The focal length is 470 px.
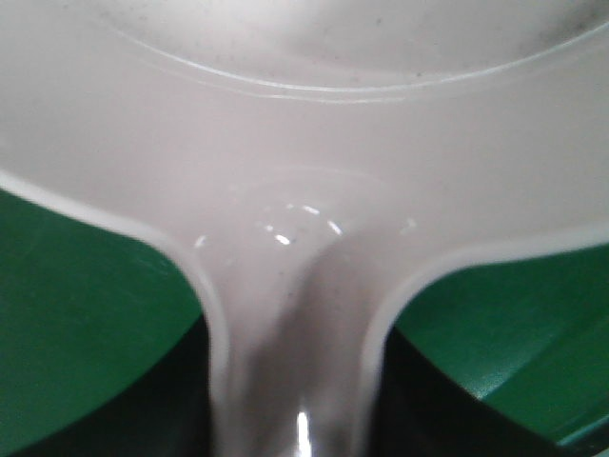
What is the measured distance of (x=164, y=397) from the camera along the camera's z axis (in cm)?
7.2

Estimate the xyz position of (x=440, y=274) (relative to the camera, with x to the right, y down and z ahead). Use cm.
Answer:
(4.3, 1.9, 13.5)

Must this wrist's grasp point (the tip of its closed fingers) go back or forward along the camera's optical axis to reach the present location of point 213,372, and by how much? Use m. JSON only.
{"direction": "back", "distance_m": 0.033}

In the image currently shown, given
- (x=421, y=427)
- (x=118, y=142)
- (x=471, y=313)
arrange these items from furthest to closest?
1. (x=471, y=313)
2. (x=118, y=142)
3. (x=421, y=427)

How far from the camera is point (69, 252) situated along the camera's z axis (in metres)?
0.178

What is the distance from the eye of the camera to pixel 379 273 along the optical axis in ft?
0.358

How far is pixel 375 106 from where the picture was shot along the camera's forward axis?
11.7cm

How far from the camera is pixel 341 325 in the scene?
9.4cm

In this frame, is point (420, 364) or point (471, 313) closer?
point (420, 364)

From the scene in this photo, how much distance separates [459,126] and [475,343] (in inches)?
4.08

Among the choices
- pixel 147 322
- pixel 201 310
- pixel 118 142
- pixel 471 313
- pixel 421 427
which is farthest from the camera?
pixel 147 322

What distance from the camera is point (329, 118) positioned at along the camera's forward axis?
0.117 m

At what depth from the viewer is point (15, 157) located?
10.8 centimetres

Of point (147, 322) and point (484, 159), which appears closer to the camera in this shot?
point (484, 159)

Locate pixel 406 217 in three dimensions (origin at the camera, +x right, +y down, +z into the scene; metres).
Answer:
(0.028, 0.002, 0.111)

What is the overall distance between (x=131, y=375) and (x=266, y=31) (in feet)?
0.566

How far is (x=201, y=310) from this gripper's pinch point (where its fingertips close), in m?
0.043

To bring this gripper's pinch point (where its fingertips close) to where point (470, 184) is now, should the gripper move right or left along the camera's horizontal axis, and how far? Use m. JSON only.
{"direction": "right", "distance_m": 0.042}

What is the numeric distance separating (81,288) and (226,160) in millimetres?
112

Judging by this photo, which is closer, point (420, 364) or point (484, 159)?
point (420, 364)

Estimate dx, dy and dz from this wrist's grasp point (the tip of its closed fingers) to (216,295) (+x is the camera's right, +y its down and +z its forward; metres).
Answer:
(-0.017, -0.010, -0.010)

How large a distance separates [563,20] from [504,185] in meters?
0.038

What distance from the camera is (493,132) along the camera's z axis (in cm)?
11.1

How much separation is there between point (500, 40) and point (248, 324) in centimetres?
8.7

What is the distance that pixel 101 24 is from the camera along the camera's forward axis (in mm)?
115

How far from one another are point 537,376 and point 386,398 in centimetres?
14.3

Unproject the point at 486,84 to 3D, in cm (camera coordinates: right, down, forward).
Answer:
(4.7, -3.0, 11.3)
